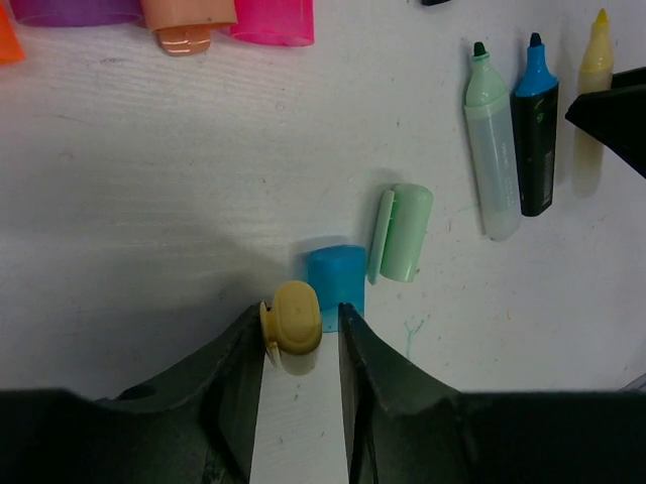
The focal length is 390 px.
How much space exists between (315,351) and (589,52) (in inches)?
8.43

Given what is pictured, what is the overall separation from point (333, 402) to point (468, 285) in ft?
0.338

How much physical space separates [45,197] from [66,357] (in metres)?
0.048

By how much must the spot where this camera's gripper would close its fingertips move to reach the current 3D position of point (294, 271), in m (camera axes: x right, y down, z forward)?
(-0.006, -0.014, 0.008)

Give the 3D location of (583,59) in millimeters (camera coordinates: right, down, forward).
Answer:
(138, -101, 211)

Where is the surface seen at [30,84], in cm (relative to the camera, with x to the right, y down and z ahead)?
(-7.4, -4.0, 9.7)

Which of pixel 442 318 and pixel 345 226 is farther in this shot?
pixel 442 318

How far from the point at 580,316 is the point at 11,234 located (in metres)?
0.391

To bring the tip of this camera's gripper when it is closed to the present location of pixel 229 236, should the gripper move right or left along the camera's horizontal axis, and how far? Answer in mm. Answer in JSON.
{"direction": "left", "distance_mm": 26}

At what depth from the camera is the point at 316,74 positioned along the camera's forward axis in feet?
0.458

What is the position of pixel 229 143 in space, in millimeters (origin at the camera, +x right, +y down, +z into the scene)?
(-33, -33, 129)

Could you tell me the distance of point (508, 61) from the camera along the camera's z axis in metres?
0.197

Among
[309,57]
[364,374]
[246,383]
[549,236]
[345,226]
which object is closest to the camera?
[364,374]

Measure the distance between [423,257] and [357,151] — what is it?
0.228ft

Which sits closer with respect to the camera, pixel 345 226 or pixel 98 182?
pixel 98 182

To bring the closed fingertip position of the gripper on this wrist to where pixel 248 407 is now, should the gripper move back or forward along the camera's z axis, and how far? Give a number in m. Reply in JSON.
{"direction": "back", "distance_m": 0.039}

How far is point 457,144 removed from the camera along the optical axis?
192 mm

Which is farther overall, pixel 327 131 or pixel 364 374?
pixel 327 131

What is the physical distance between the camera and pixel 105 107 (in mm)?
106

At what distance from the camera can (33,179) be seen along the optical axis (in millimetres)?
102

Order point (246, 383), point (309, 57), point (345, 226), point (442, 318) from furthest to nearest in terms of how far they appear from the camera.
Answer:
point (442, 318) > point (345, 226) > point (309, 57) > point (246, 383)

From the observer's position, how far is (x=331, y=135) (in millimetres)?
150

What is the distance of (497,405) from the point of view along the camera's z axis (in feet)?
0.111

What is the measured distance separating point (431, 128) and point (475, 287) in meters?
0.104

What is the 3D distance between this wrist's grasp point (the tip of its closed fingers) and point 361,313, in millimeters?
30

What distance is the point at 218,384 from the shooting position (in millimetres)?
78

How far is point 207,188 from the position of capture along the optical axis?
0.420 ft
